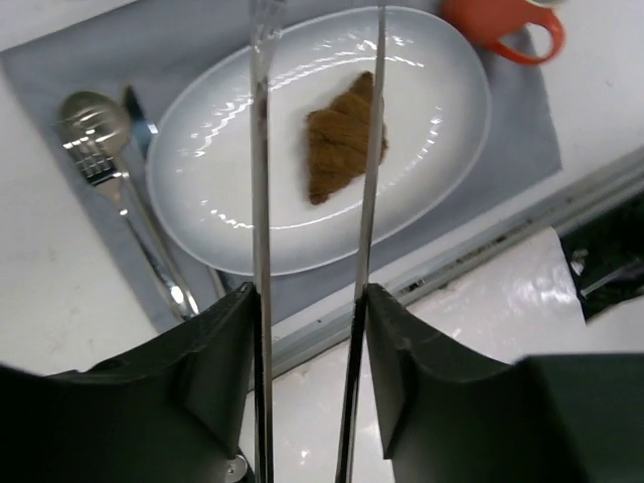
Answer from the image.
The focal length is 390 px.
distance camera point [139, 75]
Answer:
32.2 cm.
31 cm — is point [422, 264] closer than that to the camera? True or false?
Answer:
False.
Is the distance from the camera to point [560, 90] smaller than the distance from the camera to the plate seen at [221, 191]? True or false? If it isn't there, say "n/a".
Answer:
False.
Locate the bread with one point. If it isn't there, say "n/a".
Answer:
[342, 136]
